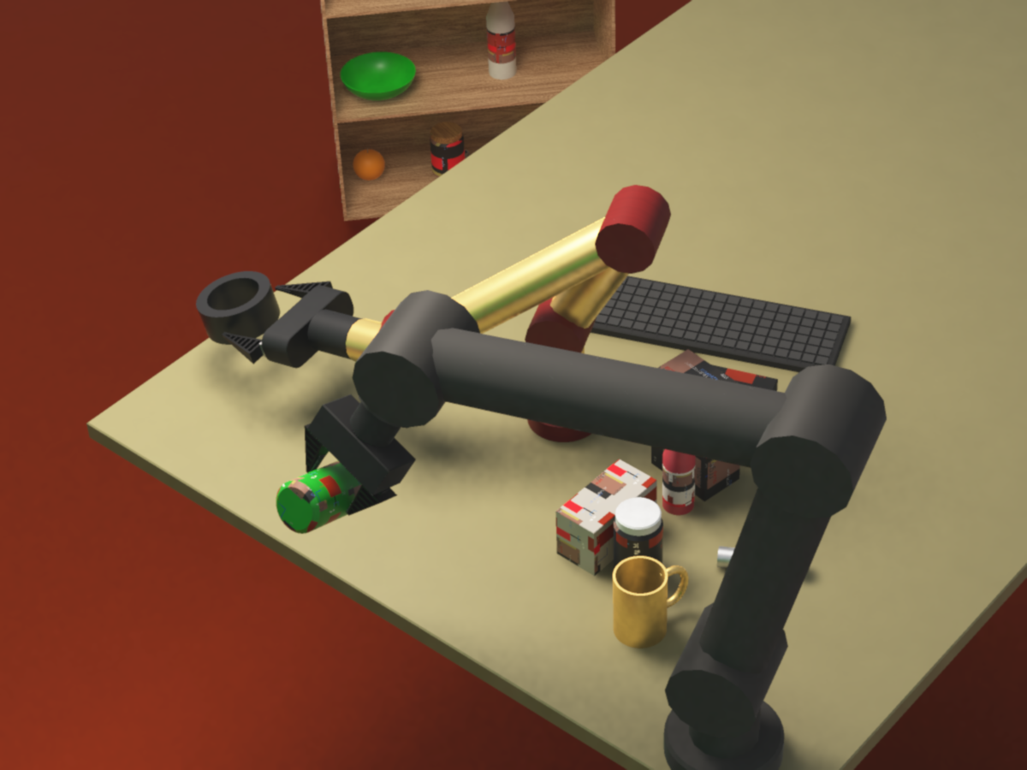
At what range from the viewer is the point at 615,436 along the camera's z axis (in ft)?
7.532

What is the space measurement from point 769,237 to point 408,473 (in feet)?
2.397

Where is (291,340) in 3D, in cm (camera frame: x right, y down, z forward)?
(-29.8, -5.9, 292.8)

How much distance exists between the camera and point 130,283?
4.641 meters

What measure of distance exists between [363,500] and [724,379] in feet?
1.806

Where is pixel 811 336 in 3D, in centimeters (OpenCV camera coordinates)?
(42.4, -6.9, 310.2)

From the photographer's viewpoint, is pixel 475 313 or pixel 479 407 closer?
pixel 479 407

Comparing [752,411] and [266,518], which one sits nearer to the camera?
[752,411]

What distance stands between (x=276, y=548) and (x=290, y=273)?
1849 mm

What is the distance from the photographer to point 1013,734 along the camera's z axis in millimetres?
3631

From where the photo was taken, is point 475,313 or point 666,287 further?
point 666,287

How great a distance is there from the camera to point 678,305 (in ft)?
10.374

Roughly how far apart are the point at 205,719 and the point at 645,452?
114.2 cm

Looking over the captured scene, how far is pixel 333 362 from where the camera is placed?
10.232 feet

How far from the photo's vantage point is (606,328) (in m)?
3.134

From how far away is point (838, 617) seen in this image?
2.712 m

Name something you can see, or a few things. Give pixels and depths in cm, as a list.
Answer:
- mug [643, 600]: 262.8 cm
- jar [317, 498]: 249.2 cm

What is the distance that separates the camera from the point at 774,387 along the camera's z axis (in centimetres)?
292.4
